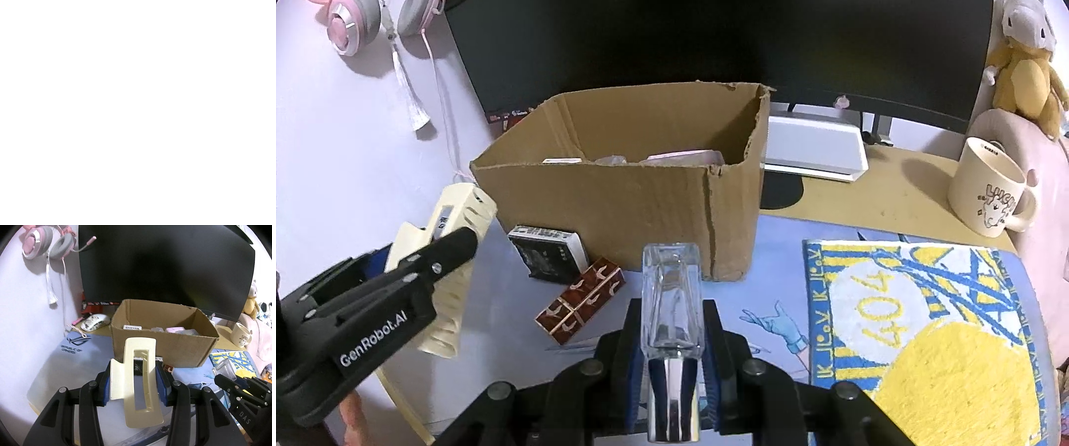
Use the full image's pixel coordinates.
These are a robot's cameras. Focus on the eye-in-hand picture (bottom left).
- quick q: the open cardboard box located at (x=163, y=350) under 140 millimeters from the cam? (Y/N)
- N
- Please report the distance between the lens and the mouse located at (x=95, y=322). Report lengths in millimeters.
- 350 millimeters
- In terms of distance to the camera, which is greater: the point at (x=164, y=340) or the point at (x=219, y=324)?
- the point at (x=219, y=324)
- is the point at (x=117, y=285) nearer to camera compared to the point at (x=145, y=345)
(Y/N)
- N
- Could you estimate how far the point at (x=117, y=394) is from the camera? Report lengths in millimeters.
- 89 millimeters
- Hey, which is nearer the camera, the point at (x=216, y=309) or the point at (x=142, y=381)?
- the point at (x=142, y=381)
